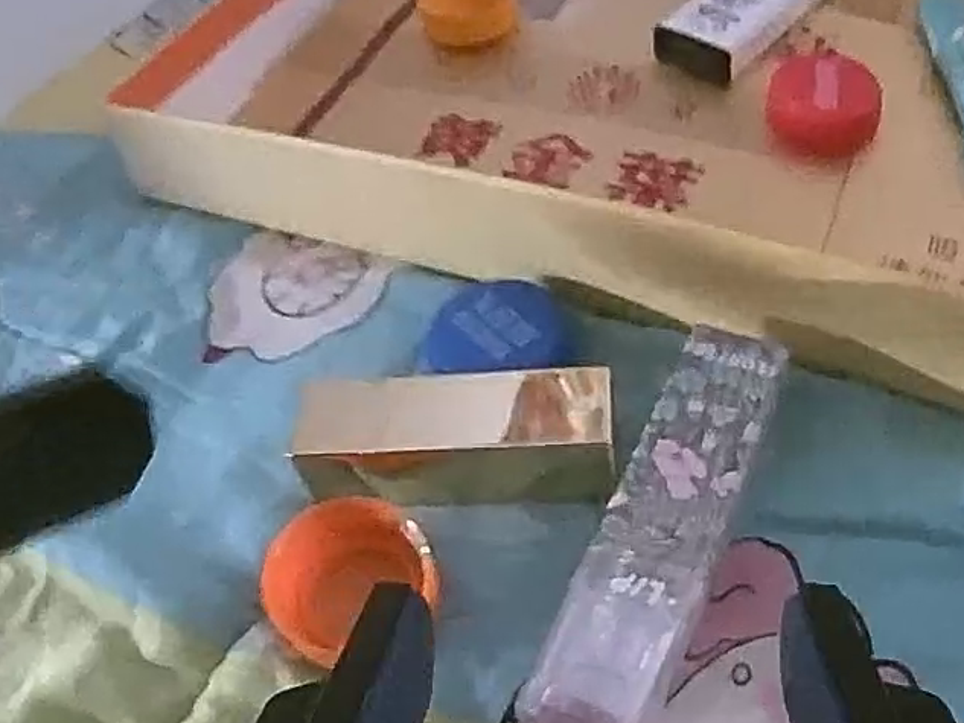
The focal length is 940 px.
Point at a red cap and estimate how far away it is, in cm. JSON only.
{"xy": [826, 102], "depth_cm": 22.7}
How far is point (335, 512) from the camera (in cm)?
16.2
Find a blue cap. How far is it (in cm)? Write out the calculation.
Pixel: (498, 328)
Edges: (426, 330), (568, 323)
Apparent size = sqrt((568 - 426)**2 + (330 - 323)**2) = 142 px
True size ~ 2.9 cm
Depth = focal length * true size / apparent size = 940 * 2.9 / 142 = 19.2 cm
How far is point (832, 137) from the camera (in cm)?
22.9
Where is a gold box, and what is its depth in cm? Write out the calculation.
Pixel: (457, 442)
Edges: (289, 446), (612, 432)
Apparent size = sqrt((612 - 289)**2 + (446 - 432)**2) = 323 px
True size ~ 6.0 cm
Depth = focal length * true size / apparent size = 940 * 6.0 / 323 = 17.5 cm
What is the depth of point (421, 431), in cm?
16.7
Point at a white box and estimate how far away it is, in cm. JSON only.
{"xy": [750, 8], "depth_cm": 25.4}
